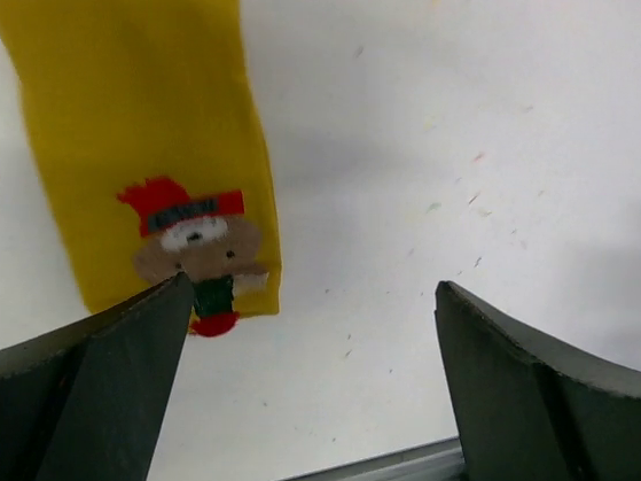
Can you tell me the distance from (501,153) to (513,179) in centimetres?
2.5

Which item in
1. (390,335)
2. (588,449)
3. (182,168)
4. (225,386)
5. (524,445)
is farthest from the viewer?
(390,335)

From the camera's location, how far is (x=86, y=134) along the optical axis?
159 mm

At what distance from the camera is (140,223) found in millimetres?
179

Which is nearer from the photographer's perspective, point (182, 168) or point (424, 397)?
point (182, 168)

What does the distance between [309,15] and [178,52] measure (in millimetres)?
56

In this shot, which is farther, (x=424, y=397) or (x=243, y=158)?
(x=424, y=397)

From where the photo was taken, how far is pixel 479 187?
0.27 metres

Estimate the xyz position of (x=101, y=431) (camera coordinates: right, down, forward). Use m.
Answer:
(-0.046, 0.040, 0.094)

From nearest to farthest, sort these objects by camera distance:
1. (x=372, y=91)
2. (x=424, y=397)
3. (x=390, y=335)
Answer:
(x=372, y=91) → (x=390, y=335) → (x=424, y=397)

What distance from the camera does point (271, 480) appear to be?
312 millimetres

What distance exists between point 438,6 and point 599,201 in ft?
0.73

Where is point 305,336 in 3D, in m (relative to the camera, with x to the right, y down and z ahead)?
(-0.009, 0.056, 0.262)

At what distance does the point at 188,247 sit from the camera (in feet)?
0.63

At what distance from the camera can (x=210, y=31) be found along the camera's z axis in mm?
161

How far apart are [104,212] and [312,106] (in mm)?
96

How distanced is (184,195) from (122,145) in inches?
1.16

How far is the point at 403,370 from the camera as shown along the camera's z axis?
0.32 meters

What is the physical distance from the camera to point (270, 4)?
17.1cm

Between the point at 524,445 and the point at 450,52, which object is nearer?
the point at 524,445

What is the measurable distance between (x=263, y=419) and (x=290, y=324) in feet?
0.24

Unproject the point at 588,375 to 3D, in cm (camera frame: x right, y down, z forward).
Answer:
(4.4, 2.2, 7.2)

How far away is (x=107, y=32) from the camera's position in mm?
148
